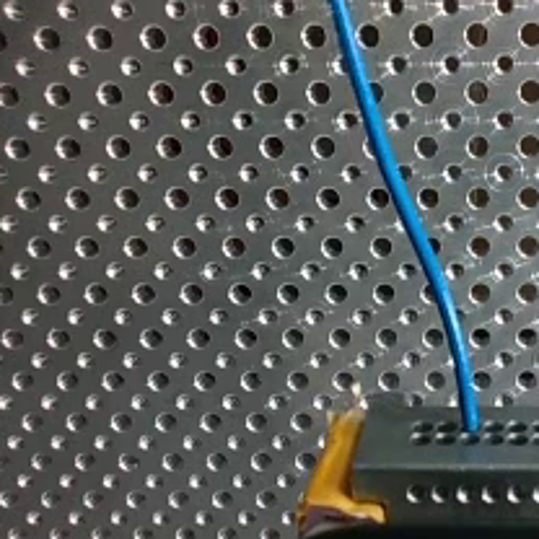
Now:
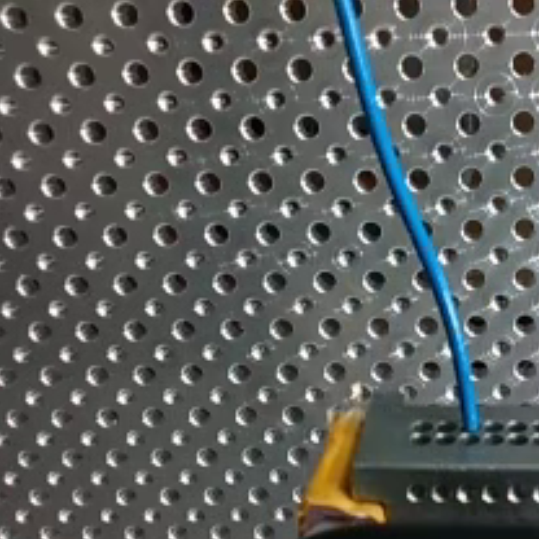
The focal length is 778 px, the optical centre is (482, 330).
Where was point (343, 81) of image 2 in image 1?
[357, 107]
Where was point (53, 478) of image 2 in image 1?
[65, 480]
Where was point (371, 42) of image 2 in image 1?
[388, 69]
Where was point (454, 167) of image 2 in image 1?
[463, 187]
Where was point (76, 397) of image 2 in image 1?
[91, 402]
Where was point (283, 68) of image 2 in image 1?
[303, 91]
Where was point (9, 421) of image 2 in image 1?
[24, 424]
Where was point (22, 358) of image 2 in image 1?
[39, 364]
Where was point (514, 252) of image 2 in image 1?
[518, 268]
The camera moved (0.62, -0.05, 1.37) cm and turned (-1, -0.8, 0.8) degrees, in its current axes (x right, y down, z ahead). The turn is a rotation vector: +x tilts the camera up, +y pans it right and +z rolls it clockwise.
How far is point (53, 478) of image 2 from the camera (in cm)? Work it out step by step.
In image 1: (65, 480)
Lens distortion: small
Corrected for the turn = (65, 480) rotated by (1, 0.8, -0.8) degrees = (82, 471)
Parallax in x = 82 − 53 = 29 px
Pixels from centre = 82 − 482 = -400 px
Depth = (focal length × move right − pixels from centre × move ahead) / parallax = (778 × 0.62 − (-400) × 1.37) / 29 = (482.36 − (-548)) / 29 = 1030.36 / 29 = 35.5 cm
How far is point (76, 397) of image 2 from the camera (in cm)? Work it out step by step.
In image 1: (91, 402)
Lens distortion: small
Corrected for the turn = (91, 402) rotated by (1, 0.8, -0.8) degrees = (106, 393)
Parallax in x = 106 − 76 = 30 px
Pixels from centre = 106 − 482 = -376 px
Depth = (focal length × move right − pixels from centre × move ahead) / parallax = (778 × 0.62 − (-376) × 1.37) / 30 = (482.36 − (-515.12)) / 30 = 997.48 / 30 = 33.2 cm
